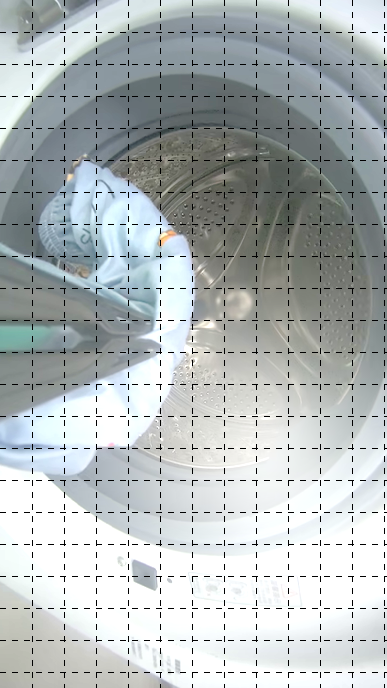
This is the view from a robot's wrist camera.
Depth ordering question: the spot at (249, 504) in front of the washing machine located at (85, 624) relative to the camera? yes
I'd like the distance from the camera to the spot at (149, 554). 7.2 inches
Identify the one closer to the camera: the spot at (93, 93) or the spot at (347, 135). the spot at (347, 135)
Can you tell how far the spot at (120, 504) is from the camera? 7.3 inches
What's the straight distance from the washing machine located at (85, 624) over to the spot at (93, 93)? 15.1 inches
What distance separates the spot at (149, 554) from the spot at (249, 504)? 3.4 inches
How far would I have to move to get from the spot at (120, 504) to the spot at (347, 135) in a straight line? 9.9 inches
